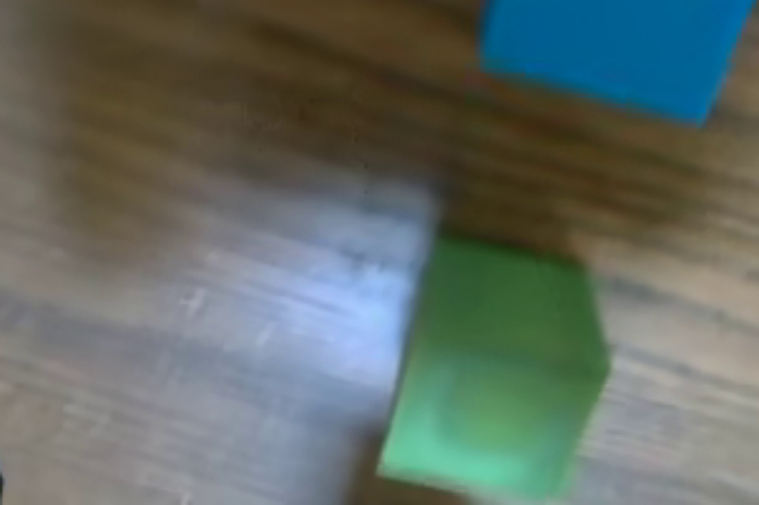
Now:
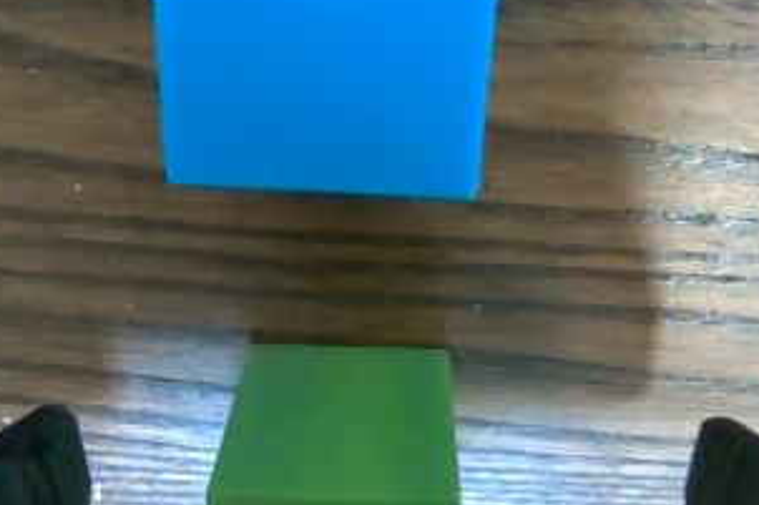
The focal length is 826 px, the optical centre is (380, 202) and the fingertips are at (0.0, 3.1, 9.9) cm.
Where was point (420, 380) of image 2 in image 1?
[569, 294]
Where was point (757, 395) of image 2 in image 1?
out of view
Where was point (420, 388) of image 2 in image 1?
[571, 295]
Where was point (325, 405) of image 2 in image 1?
[500, 290]
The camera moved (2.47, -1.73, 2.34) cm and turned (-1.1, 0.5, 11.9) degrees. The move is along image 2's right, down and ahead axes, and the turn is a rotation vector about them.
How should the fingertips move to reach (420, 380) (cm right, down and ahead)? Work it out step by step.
Same point in image 1: (569, 294)
Lens distortion: small
With the camera's turn undone = (569, 294) rotated by (1.1, -0.5, -11.9) degrees = (574, 238)
Parallax in x = 574 - 420 = 154 px
Pixels from centre = 574 - 380 = 194 px
Depth = (focal length * move right - pixels from centre * move ahead) / parallax = (826 * 2.47 - 194 * 2.34) / 154 = (2040.22 - 453.96) / 154 = 1586.26 / 154 = 10.3 cm
Right of the camera = (x - centre x) * depth / focal length = (420 - 380) * 10.3 / 826 = 0.5 cm
Down from the camera = (y - centre y) * depth / focal length = (380 - 202) * 10.3 / 826 = 2.2 cm
Offset = (right, down, depth) - fingertips = (0.5, 2.2, 10.3) - (0.0, 3.1, 9.9) = (0.5, -0.9, 0.4) cm
Is that point where the fingertips would close? maybe
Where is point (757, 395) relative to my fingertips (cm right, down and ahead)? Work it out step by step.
Same point in image 1: out of view, so can't triangulate
Depth by eye ~ 10.8 cm
Right of the camera = (x - centre x) * depth / focal length = (757 - 380) * 10.8 / 826 = 4.9 cm
Down from the camera = (y - centre y) * depth / focal length = (395 - 202) * 10.8 / 826 = 2.5 cm
Offset = (right, down, depth) - fingertips = (4.9, 2.5, 10.8) - (0.0, 3.1, 9.9) = (4.9, -0.6, 0.9) cm
Is that point where the fingertips would close? maybe
